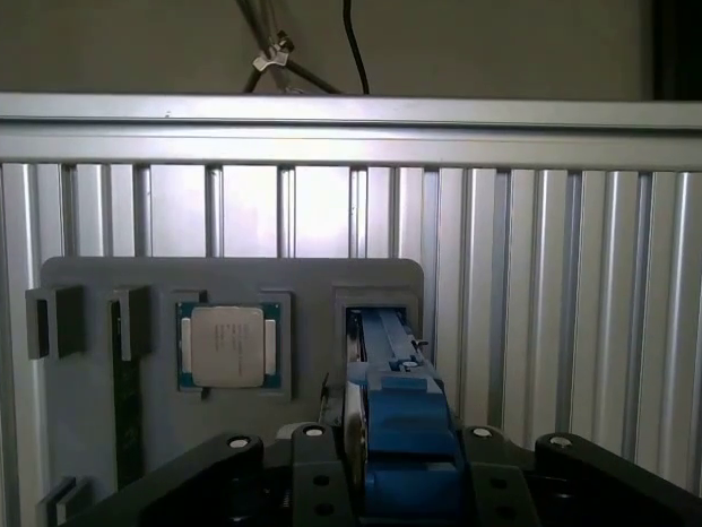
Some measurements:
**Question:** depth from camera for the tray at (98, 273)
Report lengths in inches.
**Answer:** Approximately 9.2 in

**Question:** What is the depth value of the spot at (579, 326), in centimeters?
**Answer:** Approximately 25.0 cm

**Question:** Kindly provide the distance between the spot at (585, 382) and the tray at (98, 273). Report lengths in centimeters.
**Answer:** Approximately 27.6 cm

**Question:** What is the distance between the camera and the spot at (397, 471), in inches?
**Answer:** Approximately 3.7 in

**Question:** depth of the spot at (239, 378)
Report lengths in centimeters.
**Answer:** Approximately 22.7 cm

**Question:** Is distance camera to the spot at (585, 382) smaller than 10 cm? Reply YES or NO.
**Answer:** NO

